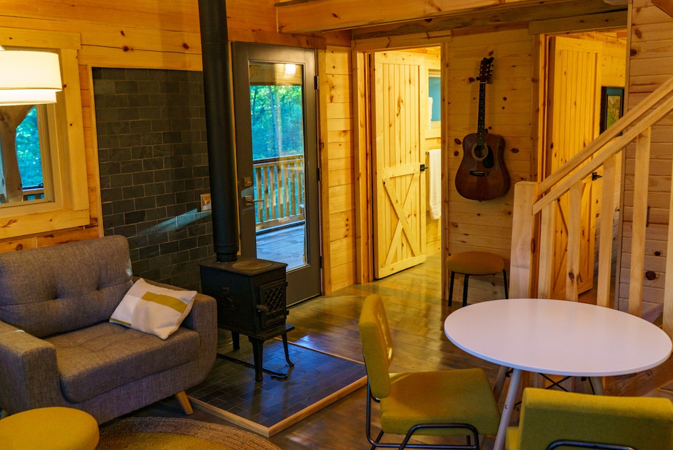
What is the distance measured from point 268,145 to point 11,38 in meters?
1.89

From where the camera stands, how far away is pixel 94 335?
3353 millimetres

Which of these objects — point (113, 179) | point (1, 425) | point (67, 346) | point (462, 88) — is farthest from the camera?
point (462, 88)

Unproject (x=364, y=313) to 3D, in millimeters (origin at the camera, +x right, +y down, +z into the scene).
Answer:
(105, 330, 2501)

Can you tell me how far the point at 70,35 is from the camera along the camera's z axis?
11.9 feet

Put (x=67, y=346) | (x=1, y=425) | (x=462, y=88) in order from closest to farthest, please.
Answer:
(x=1, y=425), (x=67, y=346), (x=462, y=88)

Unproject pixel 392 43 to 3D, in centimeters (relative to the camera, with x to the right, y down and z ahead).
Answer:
(44, -143, 522)

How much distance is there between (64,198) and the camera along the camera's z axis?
372 centimetres

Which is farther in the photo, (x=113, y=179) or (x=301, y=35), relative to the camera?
(x=301, y=35)

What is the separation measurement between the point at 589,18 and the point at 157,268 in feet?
10.3

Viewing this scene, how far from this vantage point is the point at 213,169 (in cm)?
396

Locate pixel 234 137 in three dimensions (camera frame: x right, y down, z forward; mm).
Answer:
(-693, -594, 4537)

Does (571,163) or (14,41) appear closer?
(571,163)

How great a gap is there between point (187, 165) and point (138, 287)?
102 centimetres

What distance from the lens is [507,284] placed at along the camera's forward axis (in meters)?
4.80

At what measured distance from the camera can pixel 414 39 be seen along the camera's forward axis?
200 inches

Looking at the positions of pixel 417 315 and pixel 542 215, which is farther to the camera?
pixel 417 315

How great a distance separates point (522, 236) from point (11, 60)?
80.7 inches

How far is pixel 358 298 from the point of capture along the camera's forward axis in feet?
17.6

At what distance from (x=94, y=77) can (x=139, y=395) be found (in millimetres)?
1799

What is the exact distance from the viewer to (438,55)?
6498 mm

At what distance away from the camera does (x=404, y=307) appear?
16.8 feet

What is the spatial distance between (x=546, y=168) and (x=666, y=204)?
64.9 inches
